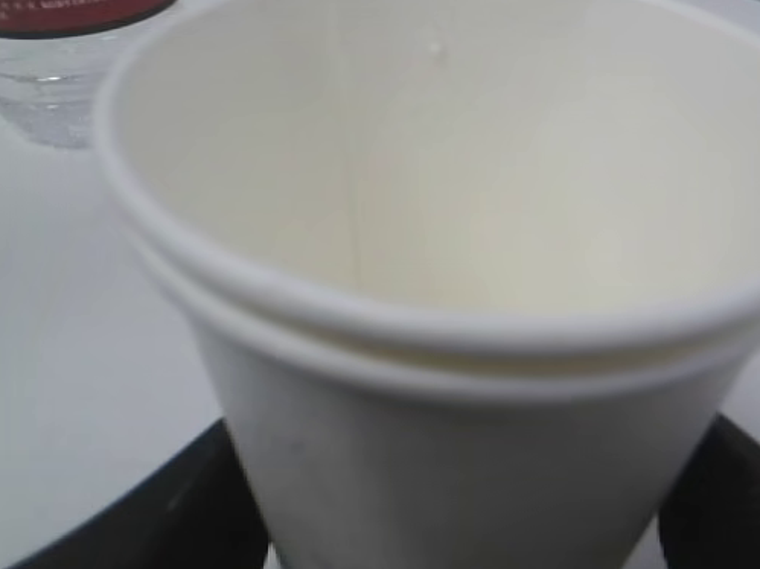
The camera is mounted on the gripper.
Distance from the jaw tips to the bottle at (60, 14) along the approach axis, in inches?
4.9

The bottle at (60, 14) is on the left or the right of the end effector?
left

